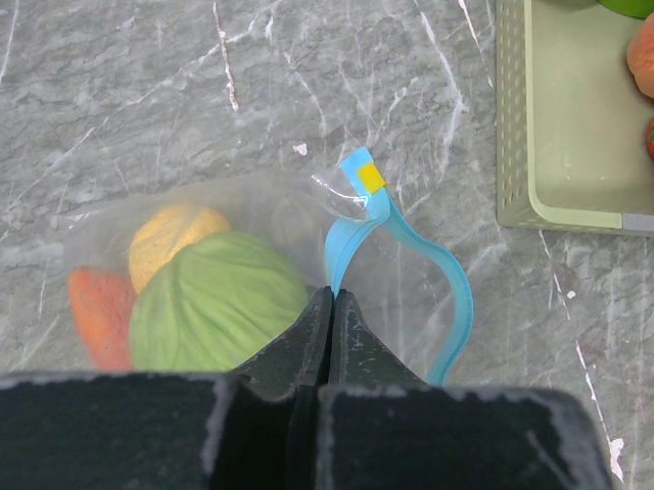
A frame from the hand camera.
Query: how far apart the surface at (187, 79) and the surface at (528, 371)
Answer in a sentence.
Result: The straight-line distance between the surface at (187, 79) and the surface at (528, 371) is 377 mm.
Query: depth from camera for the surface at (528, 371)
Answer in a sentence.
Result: The distance between the lens and the surface at (528, 371) is 347 mm.
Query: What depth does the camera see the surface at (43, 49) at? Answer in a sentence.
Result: The surface at (43, 49) sits 391 mm from the camera.
